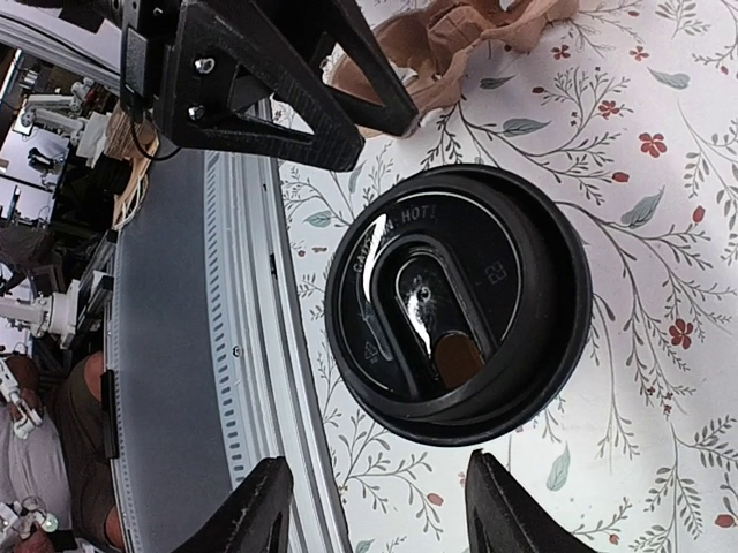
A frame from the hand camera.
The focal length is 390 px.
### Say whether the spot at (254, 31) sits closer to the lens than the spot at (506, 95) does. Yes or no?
yes

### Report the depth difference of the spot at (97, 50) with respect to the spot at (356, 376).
The spot at (97, 50) is farther from the camera than the spot at (356, 376) by 0.413 meters.

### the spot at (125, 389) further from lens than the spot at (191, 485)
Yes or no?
yes

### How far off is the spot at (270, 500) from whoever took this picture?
From the viewpoint of this photo, the spot at (270, 500) is 0.079 meters away.

